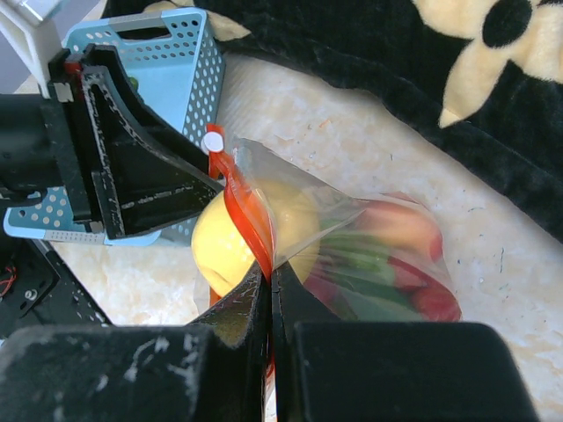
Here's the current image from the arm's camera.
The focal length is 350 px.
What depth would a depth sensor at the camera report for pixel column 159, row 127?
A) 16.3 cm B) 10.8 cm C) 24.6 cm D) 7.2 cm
C

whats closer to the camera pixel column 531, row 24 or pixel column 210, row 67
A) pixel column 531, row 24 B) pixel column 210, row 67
A

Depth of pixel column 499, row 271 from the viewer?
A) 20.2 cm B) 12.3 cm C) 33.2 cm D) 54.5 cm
C

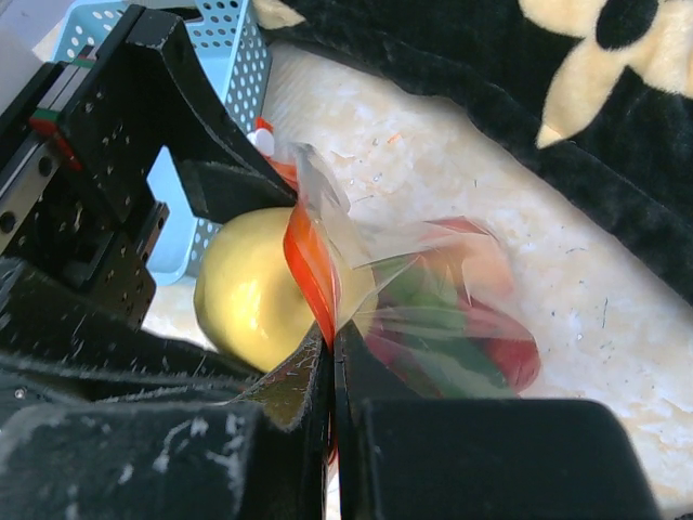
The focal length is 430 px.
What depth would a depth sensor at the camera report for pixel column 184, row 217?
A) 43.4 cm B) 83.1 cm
A

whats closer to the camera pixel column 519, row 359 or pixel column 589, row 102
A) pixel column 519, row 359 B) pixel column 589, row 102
B

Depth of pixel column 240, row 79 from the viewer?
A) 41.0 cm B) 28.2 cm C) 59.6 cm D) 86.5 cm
A

